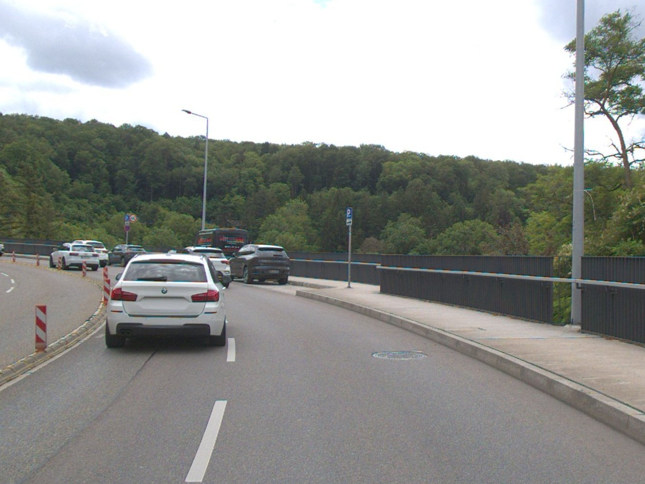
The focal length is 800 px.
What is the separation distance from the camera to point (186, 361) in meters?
11.4

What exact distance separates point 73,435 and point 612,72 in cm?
2227

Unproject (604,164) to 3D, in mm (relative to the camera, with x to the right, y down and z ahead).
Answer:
(9443, -2482, 26061)

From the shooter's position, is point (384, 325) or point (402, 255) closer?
point (384, 325)

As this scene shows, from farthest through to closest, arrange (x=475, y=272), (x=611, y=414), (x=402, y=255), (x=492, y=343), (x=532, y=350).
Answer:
(x=402, y=255) → (x=475, y=272) → (x=492, y=343) → (x=532, y=350) → (x=611, y=414)

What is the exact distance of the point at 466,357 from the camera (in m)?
11.8

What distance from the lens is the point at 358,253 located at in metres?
37.4

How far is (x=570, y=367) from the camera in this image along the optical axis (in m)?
9.47

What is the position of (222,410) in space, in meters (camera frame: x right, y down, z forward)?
(-0.98, 1.58, 7.91)

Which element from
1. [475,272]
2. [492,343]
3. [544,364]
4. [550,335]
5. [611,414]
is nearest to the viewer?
[611,414]

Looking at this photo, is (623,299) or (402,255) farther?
(402,255)

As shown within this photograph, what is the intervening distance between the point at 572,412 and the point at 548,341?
461 cm

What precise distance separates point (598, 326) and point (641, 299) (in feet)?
4.94

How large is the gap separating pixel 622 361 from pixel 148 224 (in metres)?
53.8

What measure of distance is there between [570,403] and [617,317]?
5.31 meters

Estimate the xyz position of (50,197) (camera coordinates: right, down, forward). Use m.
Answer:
(-26.39, -4.09, 79.62)

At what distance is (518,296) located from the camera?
17222mm

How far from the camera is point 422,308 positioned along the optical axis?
19721mm

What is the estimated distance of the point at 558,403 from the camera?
8.15m

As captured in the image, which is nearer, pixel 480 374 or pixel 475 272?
pixel 480 374

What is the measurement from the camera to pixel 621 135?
2472 centimetres

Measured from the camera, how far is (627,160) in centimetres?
2442

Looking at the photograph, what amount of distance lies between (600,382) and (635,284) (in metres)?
4.09
